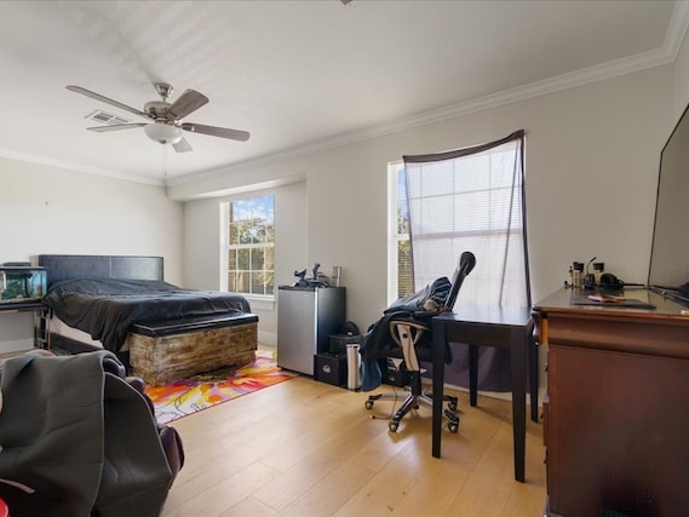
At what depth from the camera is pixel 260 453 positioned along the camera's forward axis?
2.08 meters

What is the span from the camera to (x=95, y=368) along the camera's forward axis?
995mm

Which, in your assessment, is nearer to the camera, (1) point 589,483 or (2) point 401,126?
(1) point 589,483

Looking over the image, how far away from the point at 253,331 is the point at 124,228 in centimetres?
298

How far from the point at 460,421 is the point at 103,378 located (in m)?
2.34

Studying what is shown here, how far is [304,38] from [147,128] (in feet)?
4.56

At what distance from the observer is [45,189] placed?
4.50 metres

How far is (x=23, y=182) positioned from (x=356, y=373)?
4.70 m

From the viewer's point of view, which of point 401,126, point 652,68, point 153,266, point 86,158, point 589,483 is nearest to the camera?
point 589,483

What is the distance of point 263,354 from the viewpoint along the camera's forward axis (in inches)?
174

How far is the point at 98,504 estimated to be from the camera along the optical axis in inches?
37.1

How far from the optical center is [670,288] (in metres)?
1.65

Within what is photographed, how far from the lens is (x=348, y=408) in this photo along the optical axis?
2.78 m

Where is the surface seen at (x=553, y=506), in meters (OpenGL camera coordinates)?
(0.73, -0.87, -1.30)

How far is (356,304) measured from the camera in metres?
3.82

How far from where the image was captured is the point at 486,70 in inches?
104

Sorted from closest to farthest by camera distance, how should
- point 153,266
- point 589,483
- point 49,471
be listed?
point 49,471, point 589,483, point 153,266

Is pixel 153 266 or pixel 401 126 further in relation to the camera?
pixel 153 266

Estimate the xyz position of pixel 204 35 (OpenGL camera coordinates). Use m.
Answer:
(-0.87, 1.37, -2.18)

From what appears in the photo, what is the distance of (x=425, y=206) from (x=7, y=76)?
3.44 meters

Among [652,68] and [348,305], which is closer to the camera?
[652,68]

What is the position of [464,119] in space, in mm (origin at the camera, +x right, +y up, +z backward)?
(1045, 1223, -3211)

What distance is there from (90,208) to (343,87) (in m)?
4.19
